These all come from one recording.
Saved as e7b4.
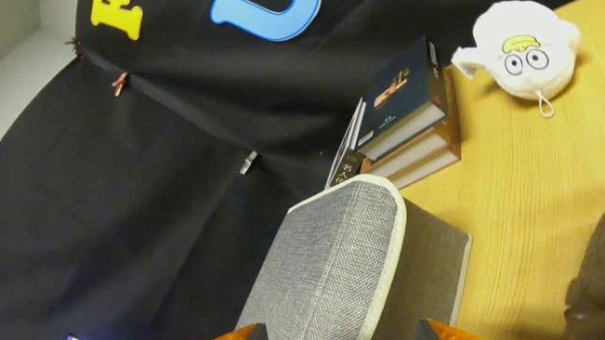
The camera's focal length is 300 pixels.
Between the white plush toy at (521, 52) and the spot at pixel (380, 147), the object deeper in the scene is the spot at pixel (380, 147).
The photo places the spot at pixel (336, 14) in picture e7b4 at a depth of 717 mm.
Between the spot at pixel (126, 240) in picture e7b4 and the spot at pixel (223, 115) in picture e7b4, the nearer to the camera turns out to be the spot at pixel (126, 240) in picture e7b4.
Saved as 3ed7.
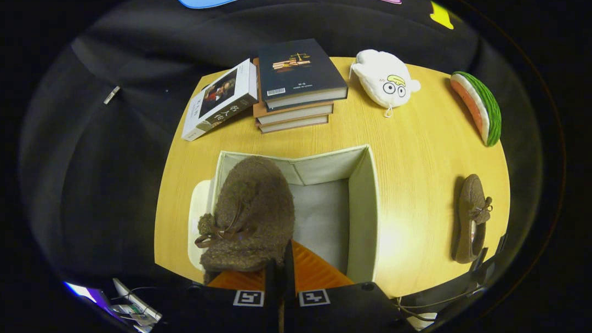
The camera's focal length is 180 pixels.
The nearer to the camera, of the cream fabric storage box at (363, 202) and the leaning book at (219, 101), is the cream fabric storage box.
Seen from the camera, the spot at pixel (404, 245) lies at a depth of 296 mm.
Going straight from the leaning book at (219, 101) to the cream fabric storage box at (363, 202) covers 404 mm.
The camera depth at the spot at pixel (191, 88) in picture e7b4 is 1179 mm.
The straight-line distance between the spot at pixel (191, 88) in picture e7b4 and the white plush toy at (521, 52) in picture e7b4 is 1176 mm.
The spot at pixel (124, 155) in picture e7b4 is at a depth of 1181 mm.
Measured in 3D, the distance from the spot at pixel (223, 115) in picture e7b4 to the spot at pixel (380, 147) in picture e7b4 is 931 mm.
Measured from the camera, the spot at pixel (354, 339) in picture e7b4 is 181 mm away.
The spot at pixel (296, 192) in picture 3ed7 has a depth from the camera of 366 mm.
